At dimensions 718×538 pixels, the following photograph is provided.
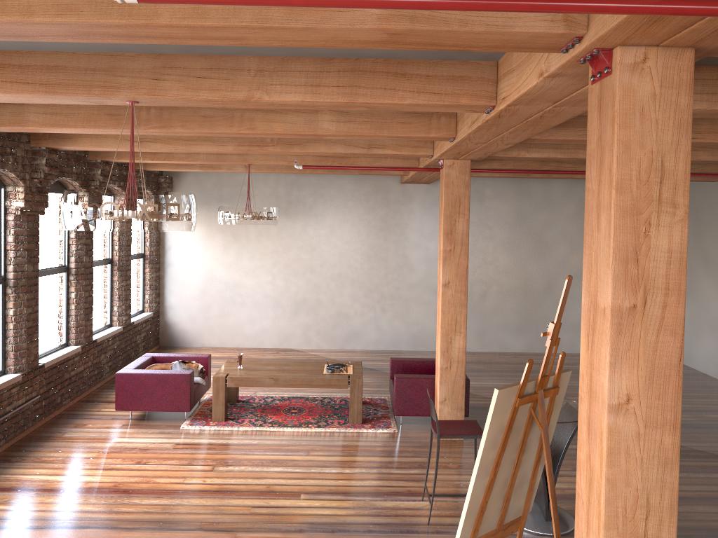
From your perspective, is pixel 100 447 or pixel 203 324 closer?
pixel 100 447

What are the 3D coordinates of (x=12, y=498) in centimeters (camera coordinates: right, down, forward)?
(-292, 218, 524)

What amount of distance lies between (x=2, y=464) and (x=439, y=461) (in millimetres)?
4227

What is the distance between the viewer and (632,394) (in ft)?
7.77

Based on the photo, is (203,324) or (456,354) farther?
(203,324)

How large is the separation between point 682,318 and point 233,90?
272cm

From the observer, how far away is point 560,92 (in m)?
3.20

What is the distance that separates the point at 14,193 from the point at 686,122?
645 cm

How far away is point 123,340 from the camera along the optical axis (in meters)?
9.65

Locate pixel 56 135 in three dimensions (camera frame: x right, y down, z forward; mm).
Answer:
(-3249, -1126, 6670)

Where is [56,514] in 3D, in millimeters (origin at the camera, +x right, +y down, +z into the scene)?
(-2423, 2198, 4974)

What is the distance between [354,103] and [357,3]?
2.07 m

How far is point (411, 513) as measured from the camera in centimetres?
511

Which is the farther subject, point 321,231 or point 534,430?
point 321,231

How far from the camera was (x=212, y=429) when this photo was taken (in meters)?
7.02

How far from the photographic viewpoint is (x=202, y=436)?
6.79 m

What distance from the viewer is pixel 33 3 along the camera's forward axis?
7.53 feet

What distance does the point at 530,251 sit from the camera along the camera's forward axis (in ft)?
37.6

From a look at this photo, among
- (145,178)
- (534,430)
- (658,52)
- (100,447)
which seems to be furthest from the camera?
(145,178)

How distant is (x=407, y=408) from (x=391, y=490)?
168 cm

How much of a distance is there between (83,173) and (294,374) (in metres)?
3.77

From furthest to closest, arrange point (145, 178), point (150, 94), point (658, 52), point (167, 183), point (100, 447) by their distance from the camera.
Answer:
point (167, 183), point (145, 178), point (100, 447), point (150, 94), point (658, 52)

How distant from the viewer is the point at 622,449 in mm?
2376
